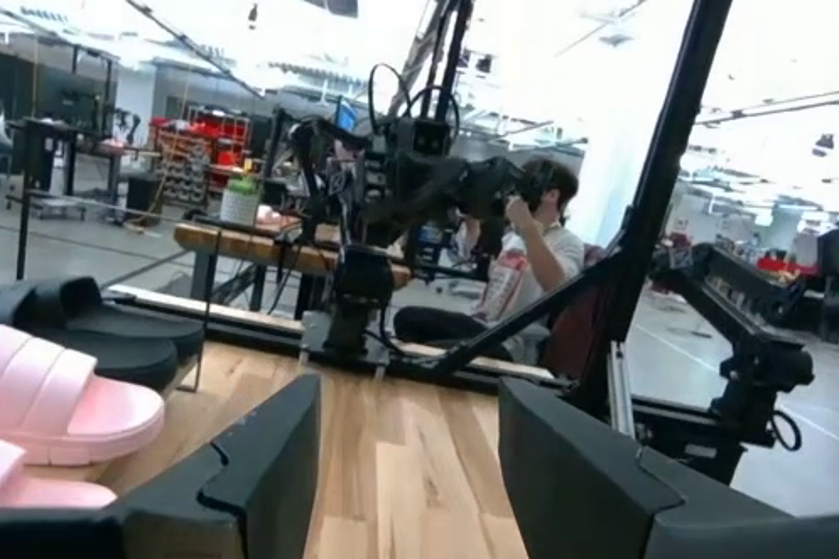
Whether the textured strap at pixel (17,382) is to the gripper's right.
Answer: Nope
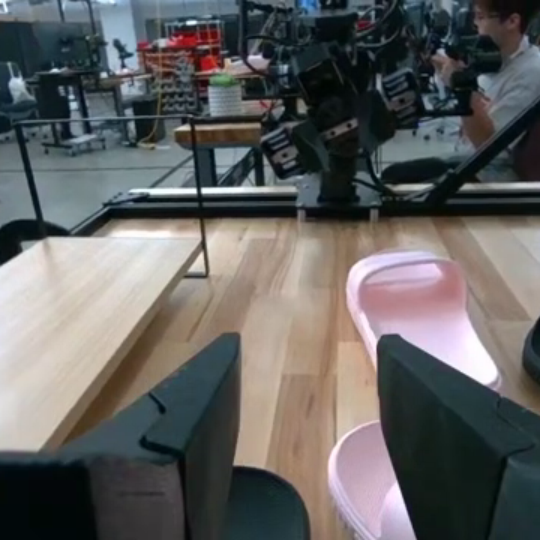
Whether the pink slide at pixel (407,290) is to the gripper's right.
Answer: Yep
